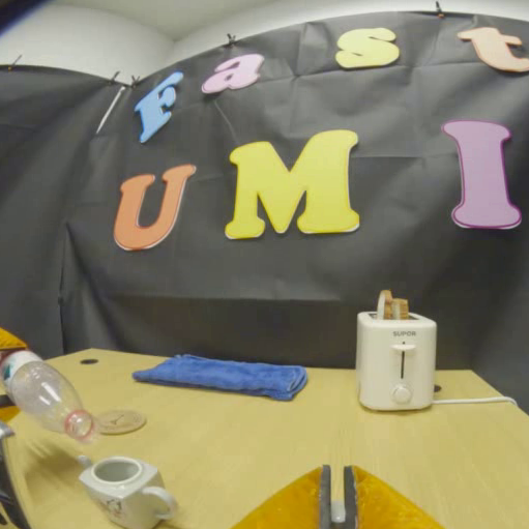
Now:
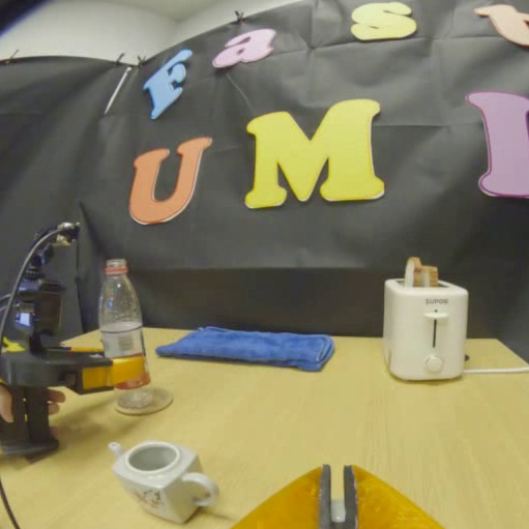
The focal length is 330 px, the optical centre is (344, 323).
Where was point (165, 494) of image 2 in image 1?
[126, 504]
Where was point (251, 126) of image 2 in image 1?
[233, 156]
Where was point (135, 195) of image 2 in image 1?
[119, 219]
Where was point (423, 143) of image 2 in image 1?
[398, 175]
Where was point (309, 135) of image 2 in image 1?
[288, 166]
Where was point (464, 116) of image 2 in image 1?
[439, 147]
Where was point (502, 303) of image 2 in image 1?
[475, 334]
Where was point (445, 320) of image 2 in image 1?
[413, 351]
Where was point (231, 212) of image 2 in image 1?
[211, 242]
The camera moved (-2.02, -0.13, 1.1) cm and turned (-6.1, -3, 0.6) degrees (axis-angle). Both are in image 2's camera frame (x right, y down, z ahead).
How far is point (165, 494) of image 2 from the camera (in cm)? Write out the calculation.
In image 1: (126, 504)
Lens distortion: too large to triangulate
Depth ~ 17.4 cm
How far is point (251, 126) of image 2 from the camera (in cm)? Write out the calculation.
In image 1: (233, 156)
Lens distortion: too large to triangulate
Depth ~ 73.4 cm
